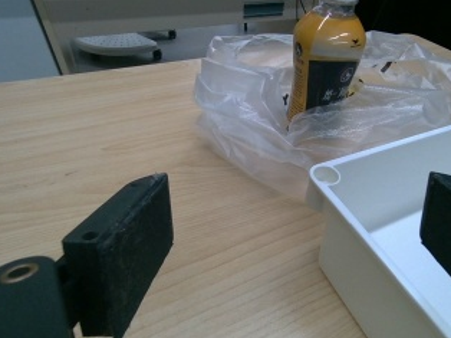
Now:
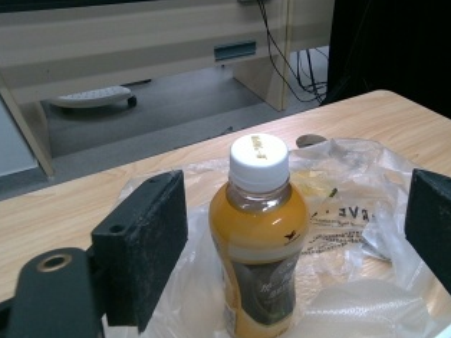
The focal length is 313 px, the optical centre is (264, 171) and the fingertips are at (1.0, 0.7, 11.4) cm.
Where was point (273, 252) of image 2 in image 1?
[342, 51]
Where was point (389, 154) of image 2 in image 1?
[419, 47]
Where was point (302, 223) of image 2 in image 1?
[362, 36]
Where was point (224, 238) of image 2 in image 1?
[308, 42]
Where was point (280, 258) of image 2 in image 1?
[346, 58]
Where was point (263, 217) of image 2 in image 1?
[340, 22]
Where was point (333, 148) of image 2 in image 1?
[373, 39]
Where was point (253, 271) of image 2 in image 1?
[324, 70]
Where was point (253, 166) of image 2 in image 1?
out of view
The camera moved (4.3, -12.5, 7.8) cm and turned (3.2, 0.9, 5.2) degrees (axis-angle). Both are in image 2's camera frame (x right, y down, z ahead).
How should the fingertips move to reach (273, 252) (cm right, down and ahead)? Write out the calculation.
Match in image 1: (342, 51)
Lens distortion: small
Corrected for the turn = (342, 51) rotated by (-3.2, -0.9, -5.2) degrees = (325, 65)
Disparity in y = 65 - 252 = -187 px
Pixels from centre = 65 - 171 = -106 px
Depth = (focal length × move down - pixels from centre × move ahead) / disparity = (313 × (-12.5) - (-106) × 7.8) / (-187) = (-3912.5 - (-826.8)) / (-187) = -3085.7 / (-187) = 16.5 cm
Right of the camera = (x - centre x) × depth / focal length = (273 - 264) × 16.5 / 313 = 0.5 cm
Down from the camera = (y - centre y) × depth / focal length = (252 - 171) × 16.5 / 313 = 4.3 cm
Offset = (right, down, depth) - fingertips = (0.5, 4.3, 16.5) - (1.0, 0.7, 11.4) = (-0.5, 3.6, 5.1) cm
Would the fingertips close on that exact spot? no
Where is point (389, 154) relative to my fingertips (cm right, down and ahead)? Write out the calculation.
Match in image 1: (419, 47)
Lens distortion: small
Corrected for the turn = (419, 47) rotated by (-3.2, -0.9, -5.2) degrees = (399, 55)
Disparity in y = 55 - 154 = -99 px
Pixels from centre = 55 - 171 = -116 px
Depth = (focal length × move down - pixels from centre × move ahead) / disparity = (313 × (-12.5) - (-116) × 7.8) / (-99) = (-3912.5 - (-904.8)) / (-99) = -3007.7 / (-99) = 30.4 cm
Right of the camera = (x - centre x) × depth / focal length = (389 - 264) × 30.4 / 313 = 12.1 cm
Down from the camera = (y - centre y) × depth / focal length = (154 - 171) × 30.4 / 313 = -1.7 cm
Offset = (right, down, depth) - fingertips = (12.1, -1.7, 30.4) - (1.0, 0.7, 11.4) = (11.1, -2.4, 19.0) cm
Would the fingertips close on that exact spot? no
